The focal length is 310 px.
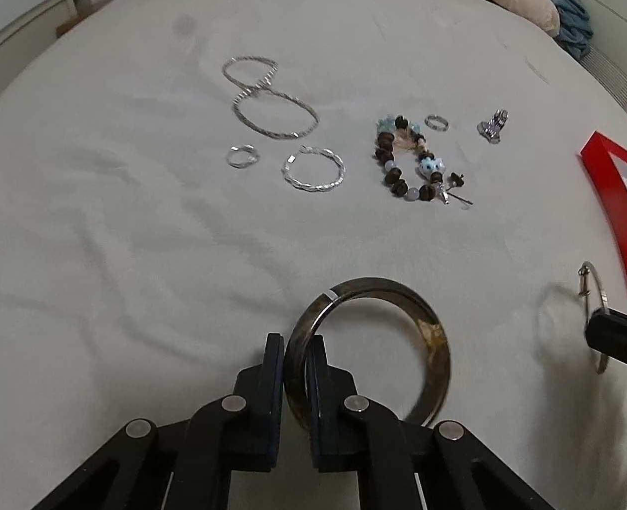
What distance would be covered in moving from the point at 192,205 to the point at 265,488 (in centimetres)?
15.7

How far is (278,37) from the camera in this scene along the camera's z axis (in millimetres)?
301

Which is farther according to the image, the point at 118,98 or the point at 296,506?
the point at 118,98

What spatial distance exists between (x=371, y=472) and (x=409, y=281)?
11.5 centimetres

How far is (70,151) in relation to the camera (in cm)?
19.9

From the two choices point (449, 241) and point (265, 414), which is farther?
point (449, 241)

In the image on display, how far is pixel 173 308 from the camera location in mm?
141

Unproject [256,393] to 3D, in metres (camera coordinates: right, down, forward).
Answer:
(-0.017, 0.041, 0.083)

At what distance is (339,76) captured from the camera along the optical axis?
254 mm

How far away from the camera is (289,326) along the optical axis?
0.141m

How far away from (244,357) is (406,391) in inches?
3.04

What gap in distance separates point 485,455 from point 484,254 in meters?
0.139

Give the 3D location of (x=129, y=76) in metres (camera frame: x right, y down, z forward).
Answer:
(-0.205, -0.206, 0.260)

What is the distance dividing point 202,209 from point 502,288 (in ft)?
0.606

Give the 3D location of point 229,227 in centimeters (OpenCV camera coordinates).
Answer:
(-4.6, -1.5, 16.6)

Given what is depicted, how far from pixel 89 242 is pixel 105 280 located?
3.4cm

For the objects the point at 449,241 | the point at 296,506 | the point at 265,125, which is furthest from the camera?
the point at 265,125

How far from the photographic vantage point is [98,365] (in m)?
0.123

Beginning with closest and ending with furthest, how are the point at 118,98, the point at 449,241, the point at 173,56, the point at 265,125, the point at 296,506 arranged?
the point at 296,506, the point at 449,241, the point at 265,125, the point at 118,98, the point at 173,56

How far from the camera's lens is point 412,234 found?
0.561ft

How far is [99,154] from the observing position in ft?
0.639

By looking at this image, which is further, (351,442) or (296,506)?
(296,506)

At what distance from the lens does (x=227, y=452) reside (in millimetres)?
61
